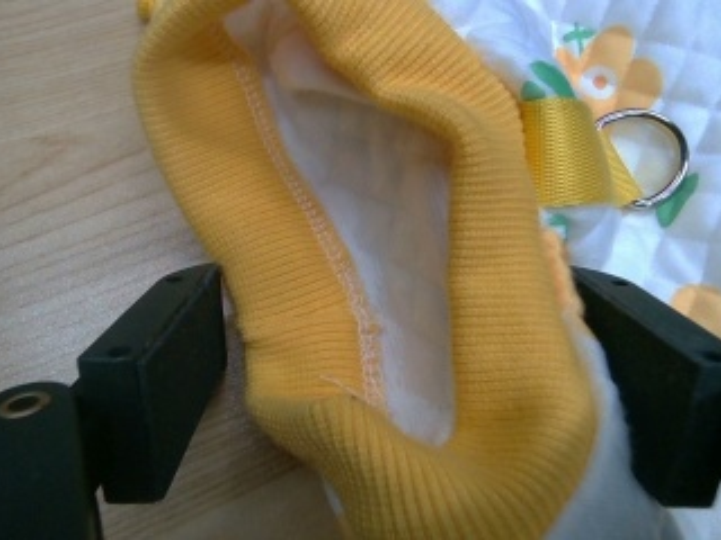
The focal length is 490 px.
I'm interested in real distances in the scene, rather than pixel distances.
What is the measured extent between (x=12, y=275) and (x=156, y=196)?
35 millimetres

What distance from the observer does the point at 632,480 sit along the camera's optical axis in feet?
0.24

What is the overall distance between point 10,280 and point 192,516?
6.4 centimetres

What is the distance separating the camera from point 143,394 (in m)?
0.06

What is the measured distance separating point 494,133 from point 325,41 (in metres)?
0.03

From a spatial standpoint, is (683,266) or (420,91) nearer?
(420,91)

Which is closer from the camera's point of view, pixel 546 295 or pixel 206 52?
pixel 546 295

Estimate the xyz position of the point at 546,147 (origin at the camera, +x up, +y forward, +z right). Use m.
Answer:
(0.023, 0.094, 0.035)

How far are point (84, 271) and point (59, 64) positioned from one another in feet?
0.20

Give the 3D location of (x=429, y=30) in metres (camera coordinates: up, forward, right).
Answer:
(0.039, 0.081, 0.011)

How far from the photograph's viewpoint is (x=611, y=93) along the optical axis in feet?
0.41

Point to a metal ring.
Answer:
(645,158)

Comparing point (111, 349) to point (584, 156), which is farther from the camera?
point (584, 156)

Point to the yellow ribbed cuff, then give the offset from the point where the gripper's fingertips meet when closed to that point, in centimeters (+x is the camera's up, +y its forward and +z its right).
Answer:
(494, 372), offset (-0.6, -4.7, 1.3)

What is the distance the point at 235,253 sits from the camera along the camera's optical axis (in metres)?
0.08

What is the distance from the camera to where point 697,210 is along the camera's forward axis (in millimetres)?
114

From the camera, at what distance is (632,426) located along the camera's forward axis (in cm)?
7.4

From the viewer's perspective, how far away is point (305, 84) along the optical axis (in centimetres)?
9.1

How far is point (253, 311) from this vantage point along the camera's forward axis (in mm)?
82
